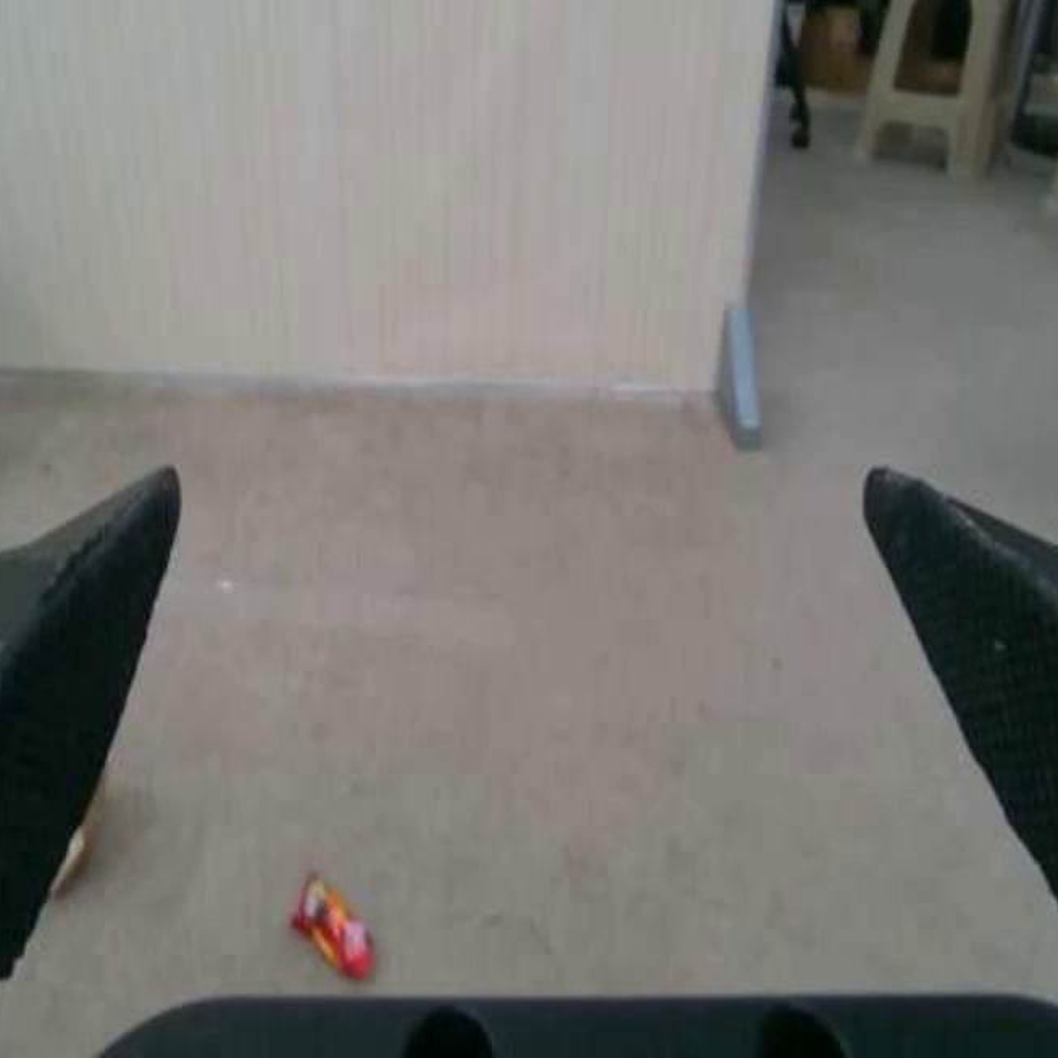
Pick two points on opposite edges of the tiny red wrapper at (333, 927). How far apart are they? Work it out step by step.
Physical span ≈ 6.7 cm
Opposite edges: (301, 893), (373, 969)
Span in pixels = √((373 − 301)² + (969 − 893)²) = 105 px
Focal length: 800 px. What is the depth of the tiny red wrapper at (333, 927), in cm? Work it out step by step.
Distance from the camera = focal length × physical span ÷ span in pixels = 800 × 6.7 ÷ 105 = 51.0 cm
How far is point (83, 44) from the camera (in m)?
1.042
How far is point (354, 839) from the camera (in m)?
0.590
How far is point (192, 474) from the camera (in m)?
1.001
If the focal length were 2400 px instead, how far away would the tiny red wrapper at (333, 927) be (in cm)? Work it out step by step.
Distance from the camera = focal length × physical span ÷ span in pixels = 2400 × 6.7 ÷ 105 = 153.1 cm
